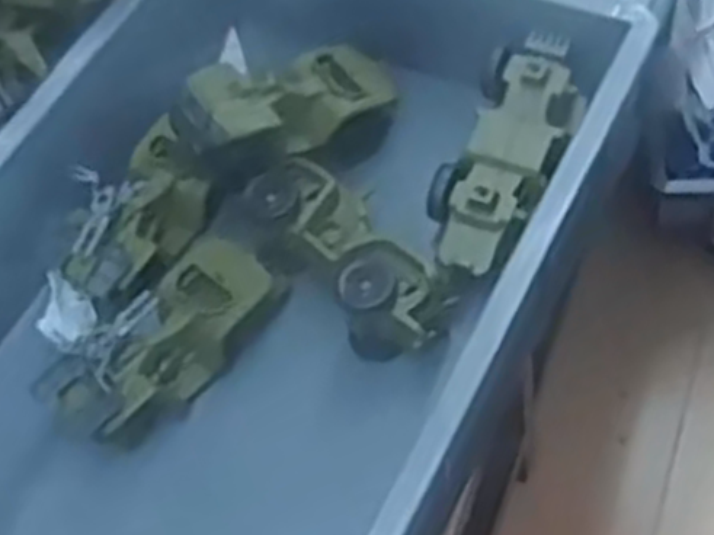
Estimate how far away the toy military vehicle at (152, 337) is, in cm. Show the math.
Endpoints: (74, 425), (262, 262)
Physical size ≈ 18.7 cm
Apparent size = √((262 − 74)² + (425 − 262)²) = 249 px
Focal length ≈ 1120 px
Depth = focal length × physical size / apparent size = 1120 × 18.7 / 249 = 84.1 cm
